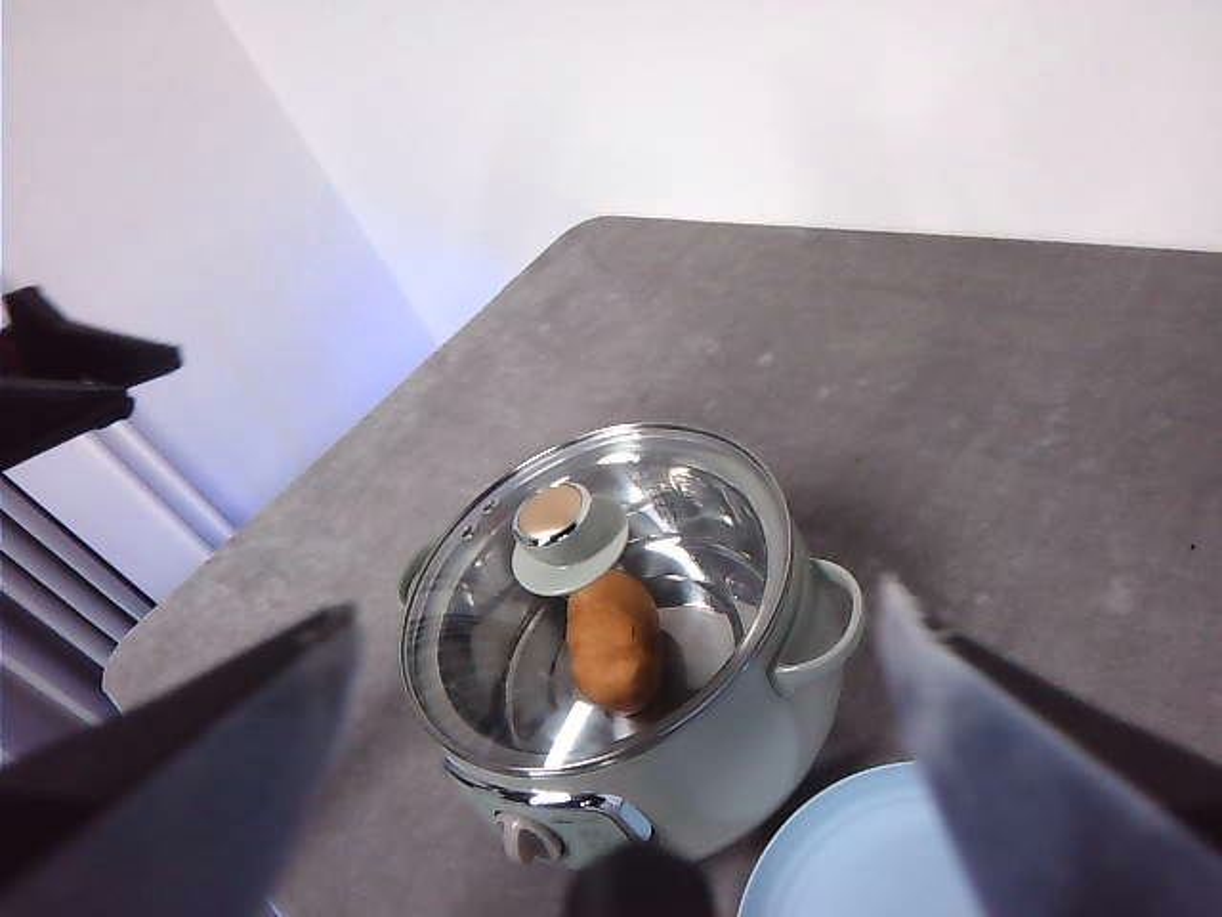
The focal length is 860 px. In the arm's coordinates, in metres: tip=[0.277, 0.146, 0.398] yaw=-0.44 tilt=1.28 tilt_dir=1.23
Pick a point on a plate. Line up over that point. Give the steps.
Plate: at (860, 851)
Where the gripper would land: below the picture
Error right in the picture: about 0.016 m
Error up in the picture: about 0.140 m
Picture right, in the arm's axes = (cos(yaw), sin(yaw)) = (cos(-0.44), sin(-0.44)) = (0.905, -0.426)
Picture up, in the arm's axes = (-sin(yaw), cos(yaw)) = (0.426, 0.905)
Move = error right * picture right + error up * picture up = 0.016 * (0.905, -0.426) + 0.140 * (0.426, 0.905) = (0.074, 0.120) m
New position = tip + move = (0.277, 0.146) + (0.074, 0.120) = (0.351, 0.266) m
Length of the move = sqrt(0.074^2 + 0.120^2) = 0.141 m
Lined up before the move (within 0.02 m)? 0.141 >= 0.02, so no
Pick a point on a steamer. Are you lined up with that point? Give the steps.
Steamer: at (631, 650)
Where the gripper would land: below the picture
Error right in the picture: about -0.084 m
Error up in the picture: about 0.227 m
Picture right, in the arm's axes = (cos(yaw), sin(yaw)) = (cos(-0.44), sin(-0.44)) = (0.905, -0.426)
Picture up, in the arm's axes = (-sin(yaw), cos(yaw)) = (0.426, 0.905)
Move = error right * picture right + error up * picture up = -0.084 * (0.905, -0.426) + 0.227 * (0.426, 0.905) = (0.021, 0.241) m
New position = tip + move = (0.277, 0.146) + (0.021, 0.241) = (0.298, 0.387) m
Length of the move = sqrt(0.021^2 + 0.241^2) = 0.242 m
Lined up (within 0.02 m)? 0.242 >= 0.02, so no
